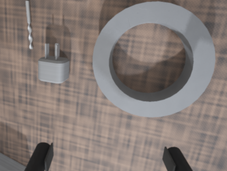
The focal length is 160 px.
Gripper aimed at the roll of tape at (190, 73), within 0.05 metres? Return a boolean.

False

Gripper aimed at the charger, within 0.04 metres? Return a boolean.

False

Can you see if the drill bit is left of the fingertips? Return a boolean.

True

